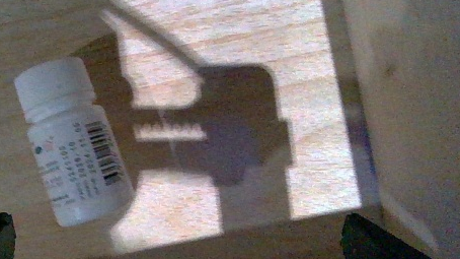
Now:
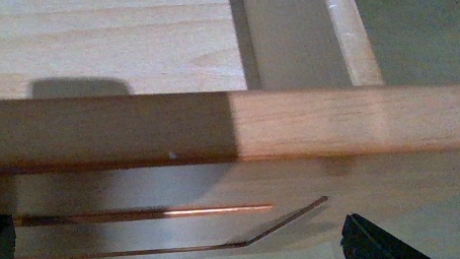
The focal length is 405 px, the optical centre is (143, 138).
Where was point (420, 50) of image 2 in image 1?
out of view
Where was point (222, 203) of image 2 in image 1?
out of view
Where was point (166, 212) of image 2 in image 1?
out of view
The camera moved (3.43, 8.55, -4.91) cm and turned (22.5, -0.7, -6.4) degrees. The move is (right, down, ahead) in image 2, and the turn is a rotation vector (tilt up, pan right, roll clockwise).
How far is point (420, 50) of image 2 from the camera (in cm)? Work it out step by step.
Match in image 1: out of view, so can't triangulate
Depth ≈ 60.8 cm
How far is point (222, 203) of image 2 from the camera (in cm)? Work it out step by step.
Match in image 1: out of view, so can't triangulate
Depth ≈ 10.7 cm
